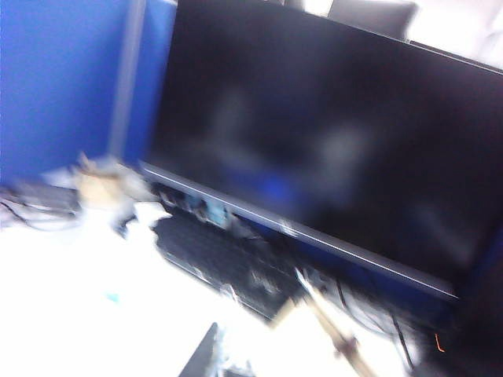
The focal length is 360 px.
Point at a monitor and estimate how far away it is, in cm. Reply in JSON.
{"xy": [351, 139], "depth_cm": 56.8}
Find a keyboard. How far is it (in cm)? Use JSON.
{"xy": [259, 271], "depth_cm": 67.7}
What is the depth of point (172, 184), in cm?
68.7
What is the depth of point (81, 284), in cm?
58.5
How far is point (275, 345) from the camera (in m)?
0.511
